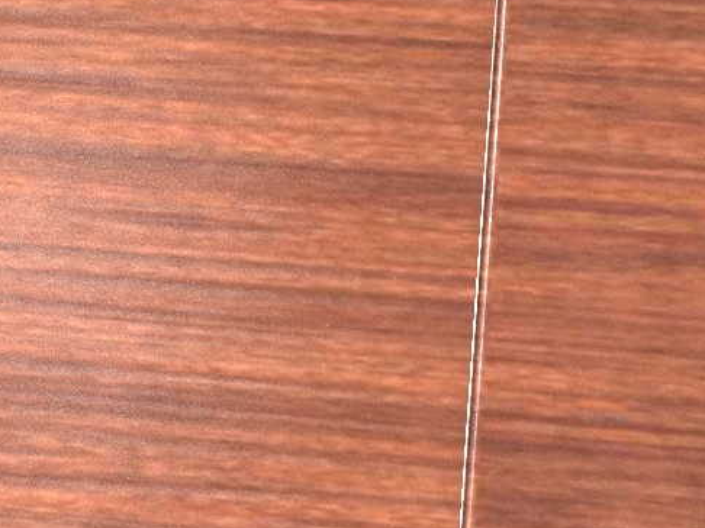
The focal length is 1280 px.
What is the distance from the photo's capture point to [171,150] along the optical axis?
30.3 inches

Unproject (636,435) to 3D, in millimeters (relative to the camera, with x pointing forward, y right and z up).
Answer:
(764, 165, -100)

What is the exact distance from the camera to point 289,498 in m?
0.77

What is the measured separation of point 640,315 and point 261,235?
228 millimetres

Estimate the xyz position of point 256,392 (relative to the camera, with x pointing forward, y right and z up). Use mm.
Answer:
(768, -58, -77)

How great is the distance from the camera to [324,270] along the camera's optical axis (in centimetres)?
77

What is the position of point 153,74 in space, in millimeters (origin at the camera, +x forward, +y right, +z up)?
(770, -121, 115)

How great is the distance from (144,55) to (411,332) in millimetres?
233

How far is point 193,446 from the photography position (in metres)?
0.77

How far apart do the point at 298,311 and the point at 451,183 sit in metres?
0.12

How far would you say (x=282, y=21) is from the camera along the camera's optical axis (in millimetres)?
769

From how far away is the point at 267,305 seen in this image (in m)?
0.77

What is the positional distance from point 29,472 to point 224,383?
5.1 inches

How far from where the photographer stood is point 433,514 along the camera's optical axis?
2.51 ft

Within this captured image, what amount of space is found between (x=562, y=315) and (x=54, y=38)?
1.14 feet

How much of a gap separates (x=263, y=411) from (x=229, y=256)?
0.31ft

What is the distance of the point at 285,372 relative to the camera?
767 millimetres

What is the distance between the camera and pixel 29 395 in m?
0.77
